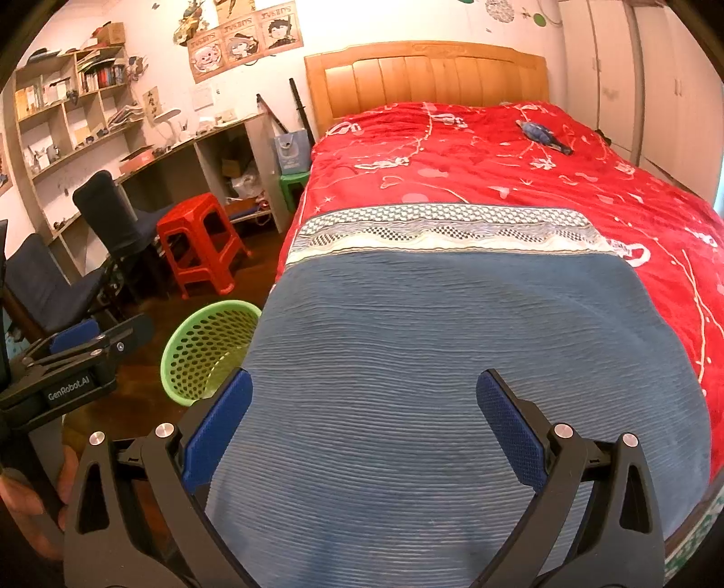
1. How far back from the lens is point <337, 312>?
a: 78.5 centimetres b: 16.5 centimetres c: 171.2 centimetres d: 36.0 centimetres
d
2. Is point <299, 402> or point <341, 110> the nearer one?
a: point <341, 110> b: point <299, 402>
b
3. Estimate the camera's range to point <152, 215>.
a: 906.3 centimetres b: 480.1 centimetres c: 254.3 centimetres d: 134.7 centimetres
d
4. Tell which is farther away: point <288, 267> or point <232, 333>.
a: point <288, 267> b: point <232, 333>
b
